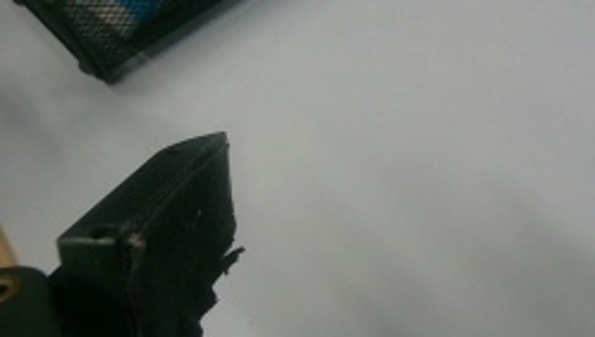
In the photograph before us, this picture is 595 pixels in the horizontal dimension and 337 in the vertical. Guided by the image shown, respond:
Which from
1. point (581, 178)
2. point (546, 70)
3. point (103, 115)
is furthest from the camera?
point (103, 115)

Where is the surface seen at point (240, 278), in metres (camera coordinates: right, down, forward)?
(-0.022, 0.044, 0.218)

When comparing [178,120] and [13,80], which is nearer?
[178,120]

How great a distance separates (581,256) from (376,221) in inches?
3.23

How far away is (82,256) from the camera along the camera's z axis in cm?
6.7

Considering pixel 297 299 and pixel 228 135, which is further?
pixel 228 135

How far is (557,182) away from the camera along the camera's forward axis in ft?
0.68

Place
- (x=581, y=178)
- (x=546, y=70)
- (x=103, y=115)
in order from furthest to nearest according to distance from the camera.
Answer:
(x=103, y=115) > (x=546, y=70) > (x=581, y=178)

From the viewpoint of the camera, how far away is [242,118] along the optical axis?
0.890 feet

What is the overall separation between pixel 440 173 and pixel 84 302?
0.18m

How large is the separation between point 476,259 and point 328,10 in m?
0.18

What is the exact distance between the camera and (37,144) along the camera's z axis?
29.4cm

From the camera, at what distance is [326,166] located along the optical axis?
0.24 meters

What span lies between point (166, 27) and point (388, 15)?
0.431 feet

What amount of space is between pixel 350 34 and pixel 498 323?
17.7cm

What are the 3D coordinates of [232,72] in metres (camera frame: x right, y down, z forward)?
(-0.034, -0.053, 0.294)

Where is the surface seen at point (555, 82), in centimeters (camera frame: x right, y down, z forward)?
(12.6, -4.2, 23.7)

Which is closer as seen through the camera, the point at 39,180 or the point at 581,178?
the point at 581,178

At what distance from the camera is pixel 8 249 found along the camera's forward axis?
0.26 metres

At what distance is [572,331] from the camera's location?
173 millimetres

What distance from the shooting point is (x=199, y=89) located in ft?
0.95

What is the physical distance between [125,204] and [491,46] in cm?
23.6

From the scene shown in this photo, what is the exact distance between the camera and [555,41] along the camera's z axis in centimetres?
25.3
